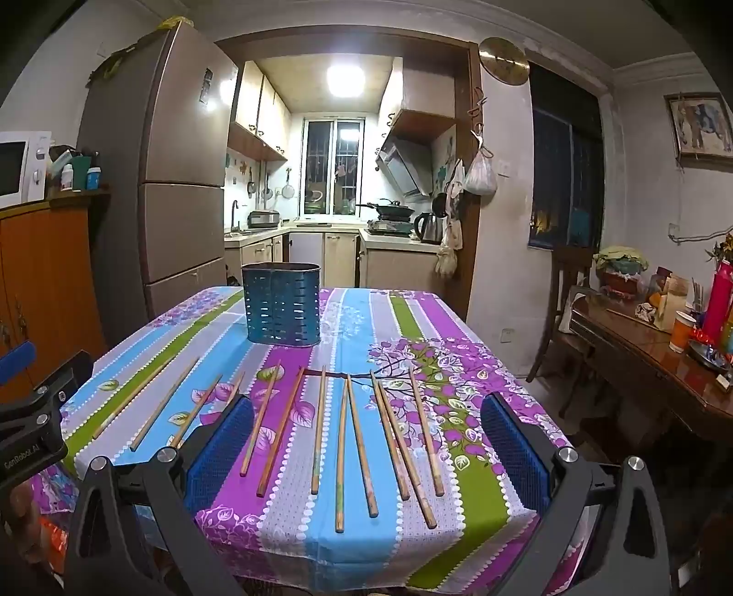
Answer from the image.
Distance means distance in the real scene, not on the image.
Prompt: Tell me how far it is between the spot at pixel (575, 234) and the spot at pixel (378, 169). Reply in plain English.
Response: approx 2.49 meters

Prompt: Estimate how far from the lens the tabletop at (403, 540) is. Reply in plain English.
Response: It's about 0.18 meters away.

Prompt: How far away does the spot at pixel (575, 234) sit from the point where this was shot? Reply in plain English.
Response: Approximately 1.53 meters.

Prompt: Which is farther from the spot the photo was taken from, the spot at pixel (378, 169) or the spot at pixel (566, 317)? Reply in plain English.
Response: My answer is the spot at pixel (378, 169).

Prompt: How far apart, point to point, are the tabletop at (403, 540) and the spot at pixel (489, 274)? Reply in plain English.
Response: That's roughly 1.53 meters.

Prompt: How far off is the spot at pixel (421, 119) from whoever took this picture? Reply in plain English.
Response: Looks like 1.56 meters.

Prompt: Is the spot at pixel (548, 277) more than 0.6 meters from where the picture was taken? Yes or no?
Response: Yes.

